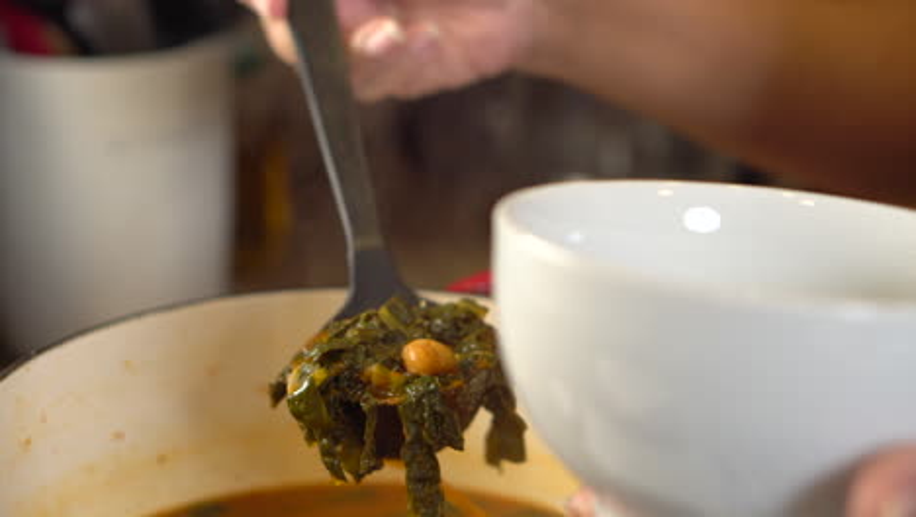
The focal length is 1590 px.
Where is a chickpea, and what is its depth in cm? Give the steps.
Position in the image: (427, 357)
Endpoints: (402, 353), (457, 363)
Size in the image = √((457 - 402)² + (363 - 353)²) = 56 px
Actual size ≈ 1.4 cm
Distance from the camera = focal length × actual size / size in the image = 1590 × 1.4 / 56 = 39.8 cm
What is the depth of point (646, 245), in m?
0.346
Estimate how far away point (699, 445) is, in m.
0.303
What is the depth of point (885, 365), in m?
0.293
